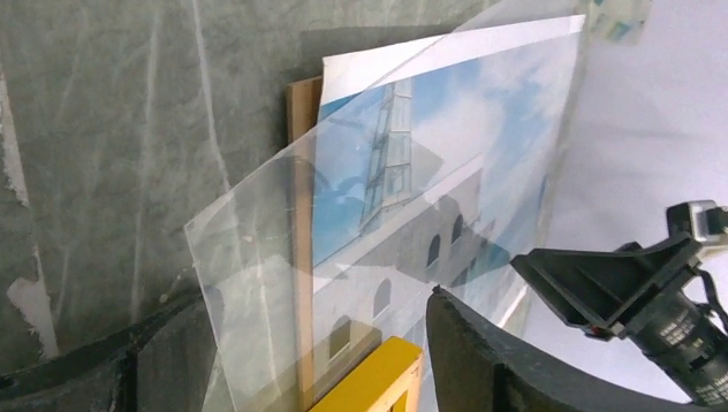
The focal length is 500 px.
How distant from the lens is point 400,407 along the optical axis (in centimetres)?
24.9

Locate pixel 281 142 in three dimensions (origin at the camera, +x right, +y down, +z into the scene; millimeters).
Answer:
(-27, -20, 160)

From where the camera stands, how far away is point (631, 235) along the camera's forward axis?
2.128ft

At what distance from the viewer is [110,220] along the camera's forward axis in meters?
0.114

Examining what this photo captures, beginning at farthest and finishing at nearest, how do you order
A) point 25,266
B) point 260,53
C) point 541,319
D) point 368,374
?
point 541,319, point 368,374, point 260,53, point 25,266

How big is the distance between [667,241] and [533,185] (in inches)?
4.74

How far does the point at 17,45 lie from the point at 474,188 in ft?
0.902

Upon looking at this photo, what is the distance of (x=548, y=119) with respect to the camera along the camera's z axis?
46.6 centimetres

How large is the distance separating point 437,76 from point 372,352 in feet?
0.450

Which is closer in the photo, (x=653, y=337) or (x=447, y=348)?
(x=447, y=348)

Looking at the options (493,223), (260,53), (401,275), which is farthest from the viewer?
(493,223)

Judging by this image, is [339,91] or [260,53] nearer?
[260,53]

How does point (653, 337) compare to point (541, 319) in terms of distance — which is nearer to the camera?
point (653, 337)

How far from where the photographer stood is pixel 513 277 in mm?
500

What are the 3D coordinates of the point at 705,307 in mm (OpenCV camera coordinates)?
(280, 84, 414)

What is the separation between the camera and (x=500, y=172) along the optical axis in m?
0.371

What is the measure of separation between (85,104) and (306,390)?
0.147m

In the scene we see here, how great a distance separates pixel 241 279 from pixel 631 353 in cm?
68.7

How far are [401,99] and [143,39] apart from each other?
0.398ft

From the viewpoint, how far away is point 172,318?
110 mm

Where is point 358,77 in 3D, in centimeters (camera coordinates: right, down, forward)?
(-0.2, -4.5, 17.9)

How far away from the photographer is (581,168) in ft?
2.169

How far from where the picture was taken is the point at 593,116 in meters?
0.638
